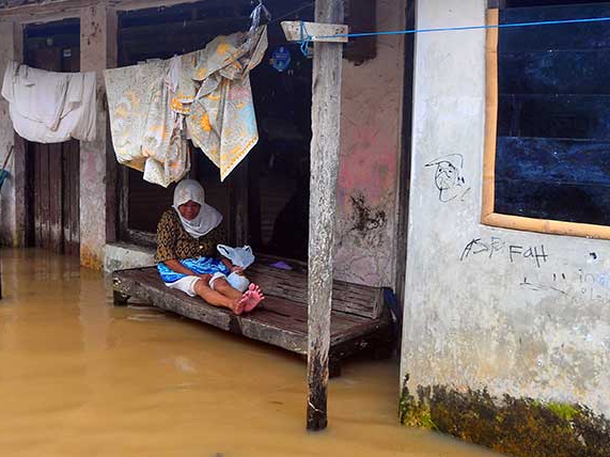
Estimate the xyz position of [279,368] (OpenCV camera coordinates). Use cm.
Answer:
(-20, 105, 572)

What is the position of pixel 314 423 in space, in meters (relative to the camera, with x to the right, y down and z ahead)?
(0.05, 1.17, 4.64)

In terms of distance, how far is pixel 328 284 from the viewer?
454cm

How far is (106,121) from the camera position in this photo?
8.17 metres

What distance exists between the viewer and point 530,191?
4.29 metres

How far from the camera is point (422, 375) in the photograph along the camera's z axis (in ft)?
15.4

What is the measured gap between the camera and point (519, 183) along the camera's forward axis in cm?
432

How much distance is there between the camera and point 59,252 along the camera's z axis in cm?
961

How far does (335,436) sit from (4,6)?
432 cm

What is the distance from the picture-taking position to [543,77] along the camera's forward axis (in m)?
4.23

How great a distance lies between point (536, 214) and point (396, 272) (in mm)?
2047

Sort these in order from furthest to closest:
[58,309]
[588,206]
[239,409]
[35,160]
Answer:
[35,160], [58,309], [239,409], [588,206]

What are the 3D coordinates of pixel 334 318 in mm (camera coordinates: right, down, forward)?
(219, 686, 5869)

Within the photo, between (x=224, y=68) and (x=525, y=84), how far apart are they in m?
2.22

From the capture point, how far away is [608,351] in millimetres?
4080

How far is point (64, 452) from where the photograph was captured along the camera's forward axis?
4.26 m

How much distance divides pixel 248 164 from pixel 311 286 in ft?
9.72

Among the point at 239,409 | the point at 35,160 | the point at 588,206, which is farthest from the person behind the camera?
the point at 35,160

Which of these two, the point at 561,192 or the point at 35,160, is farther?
the point at 35,160

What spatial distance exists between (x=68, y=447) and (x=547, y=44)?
3.47 metres

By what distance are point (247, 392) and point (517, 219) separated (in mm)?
2153

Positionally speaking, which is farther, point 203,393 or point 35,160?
point 35,160

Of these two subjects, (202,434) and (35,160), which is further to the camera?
(35,160)
